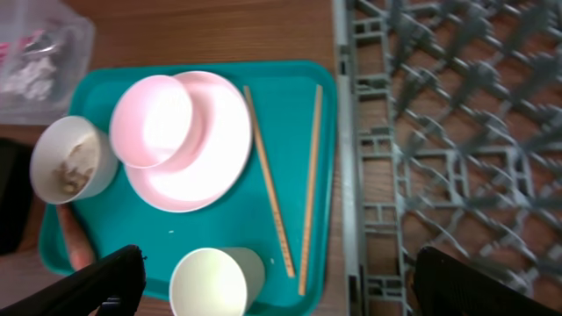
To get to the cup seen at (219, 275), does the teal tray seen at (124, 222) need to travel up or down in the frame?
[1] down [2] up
1
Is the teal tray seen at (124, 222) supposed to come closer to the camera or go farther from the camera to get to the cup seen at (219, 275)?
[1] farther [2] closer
2
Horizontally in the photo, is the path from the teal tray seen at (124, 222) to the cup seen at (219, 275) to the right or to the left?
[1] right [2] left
1
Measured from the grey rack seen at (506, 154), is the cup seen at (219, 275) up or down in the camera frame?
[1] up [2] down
2
